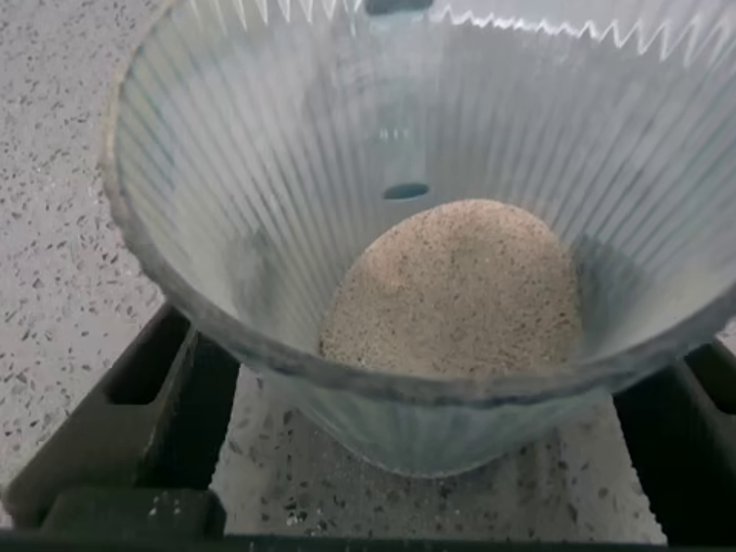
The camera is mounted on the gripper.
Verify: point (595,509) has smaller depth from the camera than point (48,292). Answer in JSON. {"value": true}
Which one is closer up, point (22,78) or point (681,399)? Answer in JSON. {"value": "point (681,399)"}
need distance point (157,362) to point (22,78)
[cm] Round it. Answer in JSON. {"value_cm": 23}
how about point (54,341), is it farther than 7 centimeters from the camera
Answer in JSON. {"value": true}
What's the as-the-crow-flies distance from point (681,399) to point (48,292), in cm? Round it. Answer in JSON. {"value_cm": 19}
